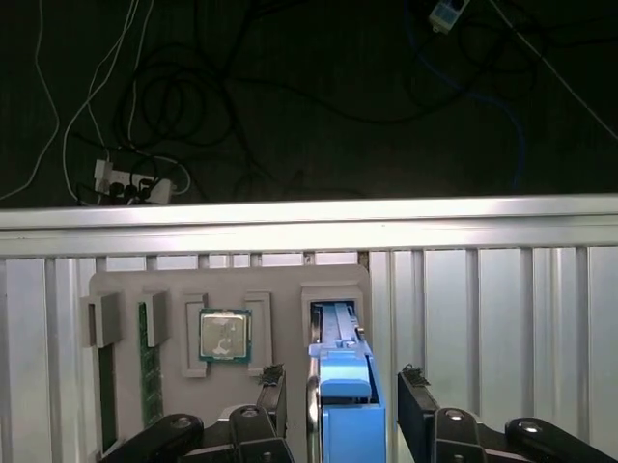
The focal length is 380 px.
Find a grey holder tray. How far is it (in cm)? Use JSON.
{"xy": [291, 288], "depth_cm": 27.6}
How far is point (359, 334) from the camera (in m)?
0.18
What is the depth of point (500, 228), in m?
0.28
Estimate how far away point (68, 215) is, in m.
0.29
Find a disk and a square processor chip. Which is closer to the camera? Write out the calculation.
Disk: pixel (347, 414), depth: about 12.5 cm
Square processor chip: pixel (223, 335), depth: about 26.5 cm
Depths: 12.5 < 26.5
Answer: disk
